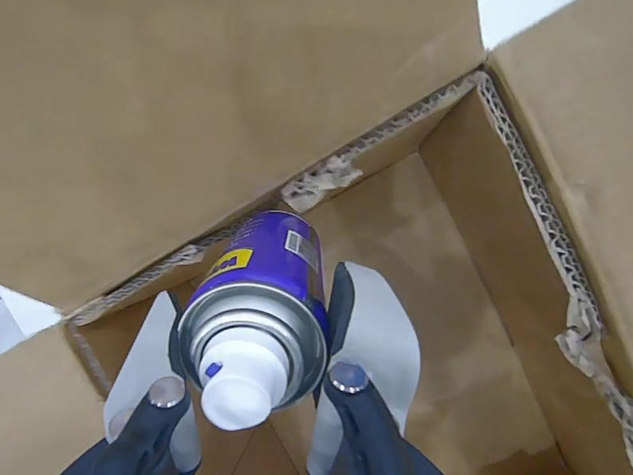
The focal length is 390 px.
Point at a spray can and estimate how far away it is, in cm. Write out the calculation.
Position in the image: (253, 322)
Endpoints: (177, 326), (325, 313)
Size in the image = √((325 - 177)² + (326 - 313)²) = 149 px
True size ≈ 4.2 cm
Distance = focal length · true size / size in the image = 390 · 4.2 / 149 = 11.0 cm
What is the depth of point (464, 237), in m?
0.294
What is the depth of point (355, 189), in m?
0.312
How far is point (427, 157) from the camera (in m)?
0.276
